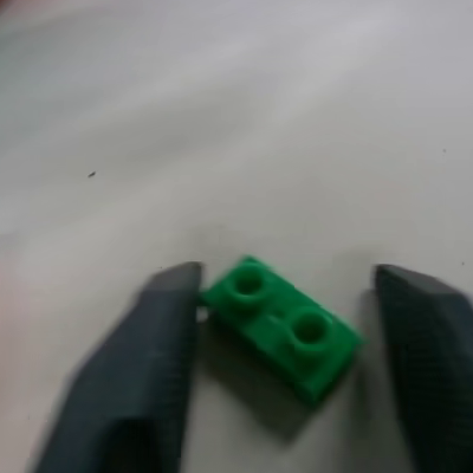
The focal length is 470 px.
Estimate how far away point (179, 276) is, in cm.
10.5
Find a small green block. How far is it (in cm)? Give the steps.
Pixel: (283, 328)
Edges: (256, 352), (307, 296)
Apparent span = sqrt((307 - 256)**2 + (352 - 296)**2) = 76 px
Physical span ~ 1.6 cm
Distance from the camera = focal length * physical span / apparent span = 470 * 1.6 / 76 = 9.9 cm
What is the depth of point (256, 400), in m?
0.098
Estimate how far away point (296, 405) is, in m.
0.096
